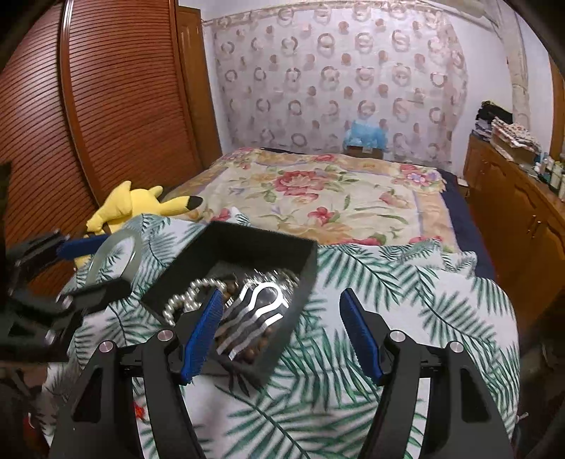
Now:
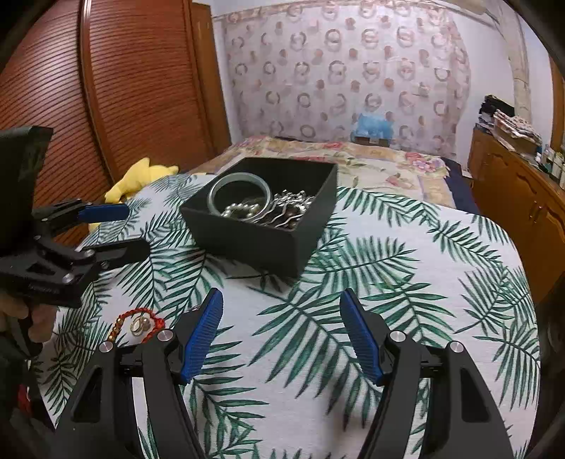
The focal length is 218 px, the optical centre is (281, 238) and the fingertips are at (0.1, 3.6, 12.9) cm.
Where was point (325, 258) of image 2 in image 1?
[297, 359]
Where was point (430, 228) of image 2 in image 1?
[423, 309]
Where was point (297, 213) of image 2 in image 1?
[269, 300]
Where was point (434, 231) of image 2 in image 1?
[426, 311]
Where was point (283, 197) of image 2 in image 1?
[255, 277]
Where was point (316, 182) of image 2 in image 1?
[295, 263]
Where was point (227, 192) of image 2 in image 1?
[191, 276]
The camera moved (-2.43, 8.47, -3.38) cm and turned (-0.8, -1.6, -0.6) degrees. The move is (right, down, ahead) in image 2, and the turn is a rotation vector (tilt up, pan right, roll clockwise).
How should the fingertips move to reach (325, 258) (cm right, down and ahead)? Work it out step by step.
In image 1: (297, 359)
Lens distortion: too large to triangulate
Estimated depth ≈ 20.5 cm
Right of the camera = (x - centre x) × depth / focal length = (325 - 281) × 20.5 / 218 = 4.1 cm
Down from the camera = (y - centre y) × depth / focal length = (258 - 238) × 20.5 / 218 = 1.9 cm
From the fingertips = (right, down, depth) - fingertips = (4.1, 1.9, 20.5) - (0.1, 3.6, 12.9) = (4.0, -1.7, 7.6) cm
Between the fingers? no
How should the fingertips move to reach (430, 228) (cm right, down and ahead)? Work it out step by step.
In image 1: (423, 309)
Lens distortion: too large to triangulate
Estimated depth ≈ 21.3 cm
Right of the camera ≈ 17.5 cm
Down from the camera ≈ -1.1 cm
From the fingertips = (right, down, depth) - fingertips = (17.5, -1.1, 21.3) - (0.1, 3.6, 12.9) = (17.4, -4.7, 8.4) cm
Between the fingers? no
